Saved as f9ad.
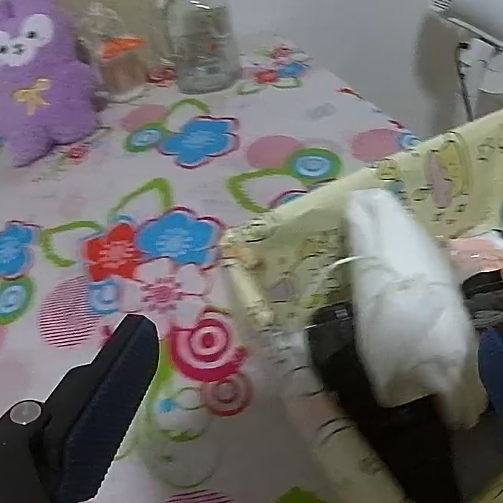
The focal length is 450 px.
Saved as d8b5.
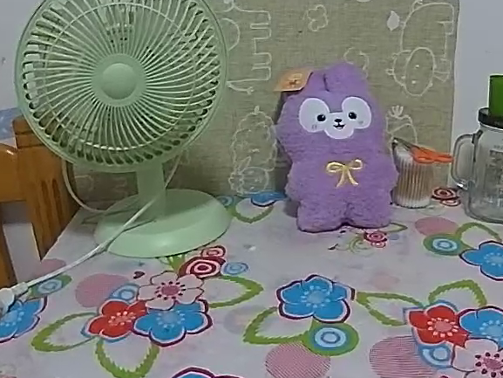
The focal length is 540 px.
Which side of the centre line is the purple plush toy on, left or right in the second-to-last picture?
left
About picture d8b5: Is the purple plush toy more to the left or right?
right
